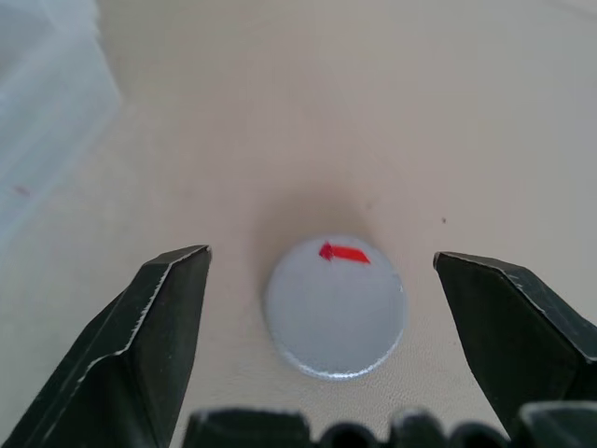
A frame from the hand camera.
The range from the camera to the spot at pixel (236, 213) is 17 centimeters.
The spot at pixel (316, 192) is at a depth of 17 centimeters.
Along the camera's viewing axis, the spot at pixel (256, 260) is 15 centimeters out.
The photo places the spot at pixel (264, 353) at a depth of 14 centimeters.
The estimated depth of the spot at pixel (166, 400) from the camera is 7 centimeters.
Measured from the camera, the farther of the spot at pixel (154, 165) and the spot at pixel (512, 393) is the spot at pixel (154, 165).
